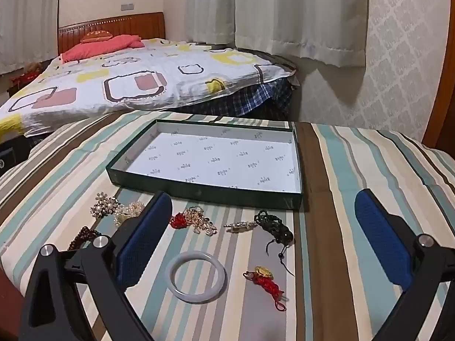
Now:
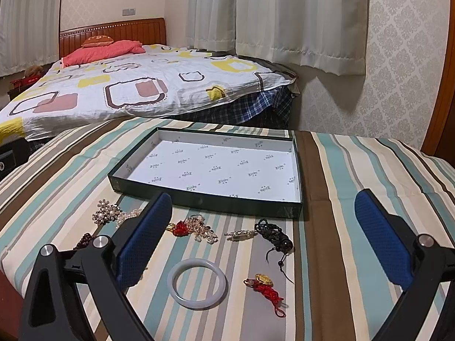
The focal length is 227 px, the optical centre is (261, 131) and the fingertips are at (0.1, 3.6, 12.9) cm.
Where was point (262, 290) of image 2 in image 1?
[262, 282]
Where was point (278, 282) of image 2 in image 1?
[278, 275]
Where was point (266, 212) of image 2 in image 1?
[266, 203]
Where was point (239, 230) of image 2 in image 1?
[238, 222]
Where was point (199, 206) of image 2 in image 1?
[197, 197]
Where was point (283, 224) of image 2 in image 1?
[284, 215]
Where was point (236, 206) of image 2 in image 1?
[235, 198]
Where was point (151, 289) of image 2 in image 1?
[149, 283]
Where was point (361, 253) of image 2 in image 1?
[362, 244]
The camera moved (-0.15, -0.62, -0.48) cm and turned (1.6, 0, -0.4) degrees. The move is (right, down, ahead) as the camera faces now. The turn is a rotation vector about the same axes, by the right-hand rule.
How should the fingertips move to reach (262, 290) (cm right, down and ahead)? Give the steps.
Same point in image 1: (262, 282)
Lens distortion: too large to triangulate
Depth by eye ≈ 21.4 cm
Right of the camera ≈ 0.1 cm
Down from the camera ≈ 18.2 cm
Offset = (right, down, depth) − fingertips = (0.1, 18.2, 21.4) − (0.1, 3.6, 12.9) = (0.0, 14.6, 8.5) cm
Between the fingers? no
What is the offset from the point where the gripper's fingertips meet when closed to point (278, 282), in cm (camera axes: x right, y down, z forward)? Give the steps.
Same point in image 1: (278, 275)
Lens distortion: too large to triangulate
Depth by eye ≈ 22.8 cm
Right of the camera ≈ 2.0 cm
Down from the camera ≈ 18.2 cm
Offset = (right, down, depth) − fingertips = (2.0, 18.2, 22.8) − (0.1, 3.6, 12.9) = (1.9, 14.6, 9.9) cm
Between the fingers? no
